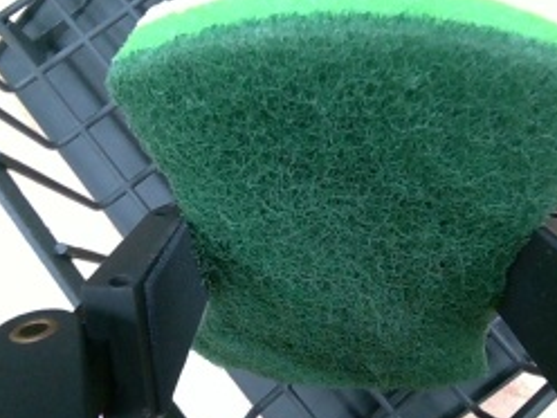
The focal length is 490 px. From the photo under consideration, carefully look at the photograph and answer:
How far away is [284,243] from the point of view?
81 millimetres

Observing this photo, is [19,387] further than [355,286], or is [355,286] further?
[355,286]

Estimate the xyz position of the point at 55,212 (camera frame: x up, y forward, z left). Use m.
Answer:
(-0.002, 0.212, 0.094)

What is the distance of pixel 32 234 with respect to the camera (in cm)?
10.3

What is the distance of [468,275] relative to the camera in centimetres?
8.3

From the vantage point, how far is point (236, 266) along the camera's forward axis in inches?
3.47

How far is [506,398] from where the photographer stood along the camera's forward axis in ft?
0.60

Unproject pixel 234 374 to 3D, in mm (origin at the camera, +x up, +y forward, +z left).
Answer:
(-62, 185, 16)

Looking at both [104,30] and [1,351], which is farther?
[104,30]

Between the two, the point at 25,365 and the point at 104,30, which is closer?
the point at 25,365

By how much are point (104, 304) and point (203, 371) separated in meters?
0.14

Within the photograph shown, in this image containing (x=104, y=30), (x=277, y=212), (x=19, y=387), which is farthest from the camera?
(x=104, y=30)

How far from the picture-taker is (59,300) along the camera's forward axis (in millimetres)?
204

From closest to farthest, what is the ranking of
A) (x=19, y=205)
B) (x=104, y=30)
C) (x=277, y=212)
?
1. (x=277, y=212)
2. (x=19, y=205)
3. (x=104, y=30)

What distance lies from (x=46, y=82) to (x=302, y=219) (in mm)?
134

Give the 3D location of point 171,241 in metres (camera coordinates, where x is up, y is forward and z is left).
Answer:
(-0.005, 0.082, 0.018)

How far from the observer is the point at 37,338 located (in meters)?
0.07

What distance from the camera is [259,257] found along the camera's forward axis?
8.5 centimetres

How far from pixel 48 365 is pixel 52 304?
0.16m

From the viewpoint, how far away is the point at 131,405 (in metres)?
0.07

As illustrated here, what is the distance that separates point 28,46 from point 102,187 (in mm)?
59

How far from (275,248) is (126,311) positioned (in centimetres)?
2.6
